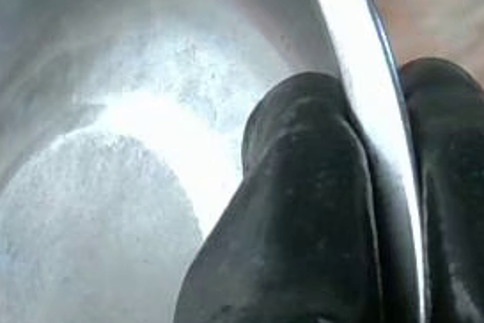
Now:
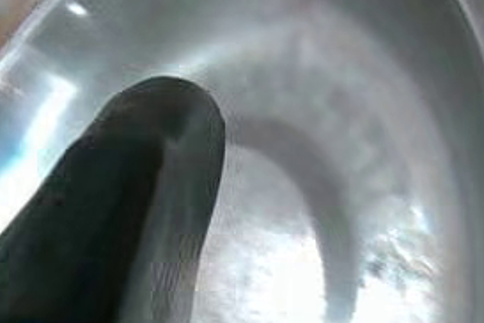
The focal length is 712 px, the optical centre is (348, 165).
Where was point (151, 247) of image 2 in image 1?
on the gripper
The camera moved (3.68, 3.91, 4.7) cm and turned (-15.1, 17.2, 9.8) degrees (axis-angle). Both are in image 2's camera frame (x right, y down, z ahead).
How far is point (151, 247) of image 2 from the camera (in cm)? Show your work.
In image 1: it moves with the camera, so can't triangulate
Depth ≈ 6.7 cm
